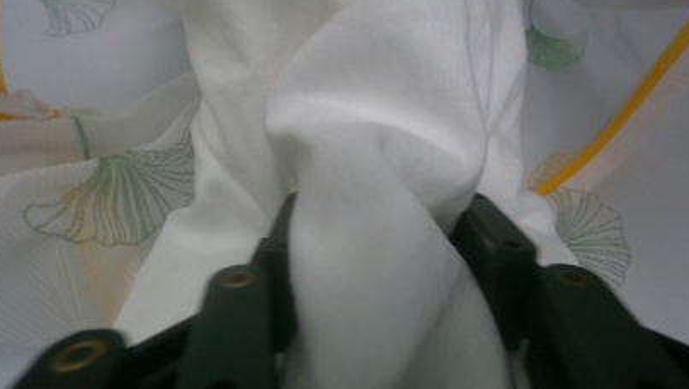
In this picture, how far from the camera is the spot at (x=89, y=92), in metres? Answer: 0.143 m
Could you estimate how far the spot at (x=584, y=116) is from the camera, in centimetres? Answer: 19.8 cm
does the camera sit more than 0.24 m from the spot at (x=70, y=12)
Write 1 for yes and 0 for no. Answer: 0
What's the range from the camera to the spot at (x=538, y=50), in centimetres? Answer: 20.9 cm
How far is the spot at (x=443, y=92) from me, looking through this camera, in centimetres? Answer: 9.0 cm
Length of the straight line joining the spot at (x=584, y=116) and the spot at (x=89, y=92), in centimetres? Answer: 23.5 cm
